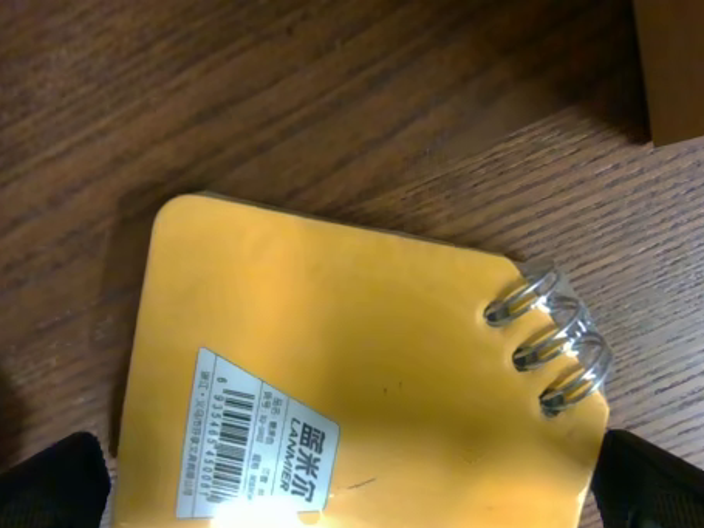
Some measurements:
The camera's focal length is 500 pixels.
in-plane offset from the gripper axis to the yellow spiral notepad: Right: 0.003 meters, up: 0.024 meters.
